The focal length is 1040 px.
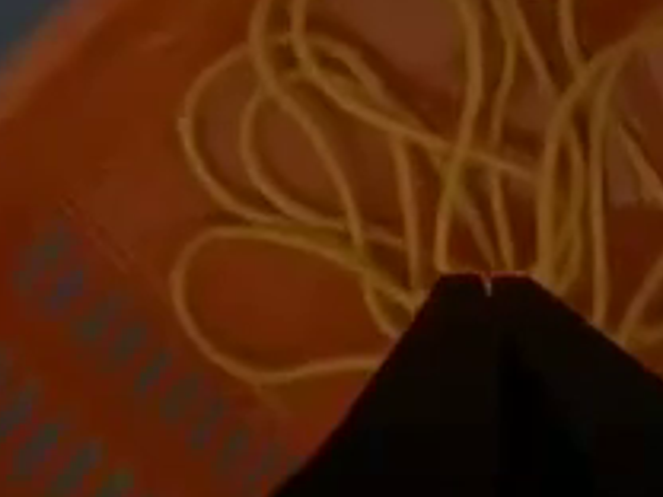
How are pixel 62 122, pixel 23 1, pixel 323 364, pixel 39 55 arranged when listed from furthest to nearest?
pixel 323 364, pixel 23 1, pixel 62 122, pixel 39 55

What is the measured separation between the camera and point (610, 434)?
71 mm

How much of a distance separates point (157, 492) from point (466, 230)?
0.239ft

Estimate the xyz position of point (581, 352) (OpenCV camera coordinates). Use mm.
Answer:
(21, 8, 85)

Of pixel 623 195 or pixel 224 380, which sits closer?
pixel 623 195

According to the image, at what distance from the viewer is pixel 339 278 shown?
0.606ft

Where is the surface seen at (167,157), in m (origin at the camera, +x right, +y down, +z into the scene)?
(-0.028, -0.016, 0.179)

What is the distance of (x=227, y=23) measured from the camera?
0.526 ft

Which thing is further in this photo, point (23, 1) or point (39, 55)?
point (23, 1)

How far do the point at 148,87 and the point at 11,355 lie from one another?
0.05 meters

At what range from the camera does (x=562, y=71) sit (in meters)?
0.15

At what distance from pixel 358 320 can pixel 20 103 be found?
0.287ft

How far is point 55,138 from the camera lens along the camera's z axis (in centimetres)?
14.9

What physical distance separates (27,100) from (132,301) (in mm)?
83

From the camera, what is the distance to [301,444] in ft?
0.69

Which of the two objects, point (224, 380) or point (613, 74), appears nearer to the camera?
point (613, 74)

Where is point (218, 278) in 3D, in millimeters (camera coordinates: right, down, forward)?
(-20, 5, 191)

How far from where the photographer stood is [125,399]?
19.1 centimetres

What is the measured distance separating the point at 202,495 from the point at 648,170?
0.10 meters

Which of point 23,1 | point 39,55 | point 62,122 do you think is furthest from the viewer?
point 23,1

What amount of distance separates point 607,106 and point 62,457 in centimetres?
10.6

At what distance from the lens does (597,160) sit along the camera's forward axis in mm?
156

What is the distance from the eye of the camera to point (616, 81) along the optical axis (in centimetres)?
15.1
